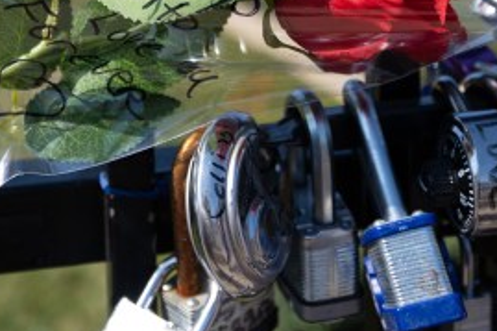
What's the z-distance of the padlock seen at (398, 239) from the camera? Answer in inches.
The camera sees the padlock seen at (398, 239) at a depth of 17.4in.
What's the z-distance of the combination lock seen at (477, 169) from the camera? Answer in inches.
The camera sees the combination lock seen at (477, 169) at a depth of 18.0in.
What's the z-distance of pixel (56, 30) from the camera? Answer in inches.
The camera sees pixel (56, 30) at a depth of 17.4in.
